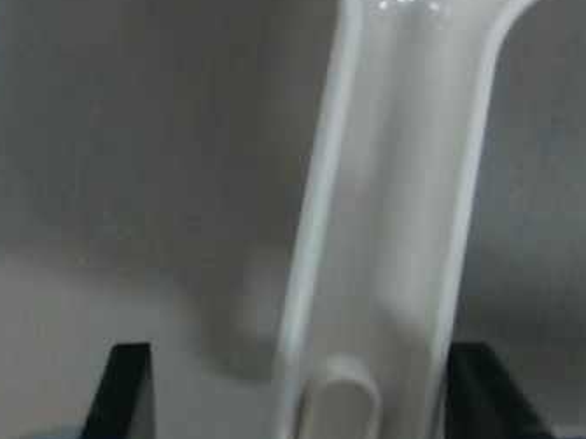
The front-to-back separation from the dustpan handle at pixel [369, 315] back to pixel [560, 359] is 0.055 m.
From pixel [495, 271] to the dustpan handle at pixel [369, 315] it is 0.066 m.
From where the picture was taken, pixel [494, 308] is about 0.222 m away.
In camera coordinates, pixel [495, 271] has a depth of 0.221 m.
Seen from the camera, pixel [487, 128] lies at a depth of 0.218 m.
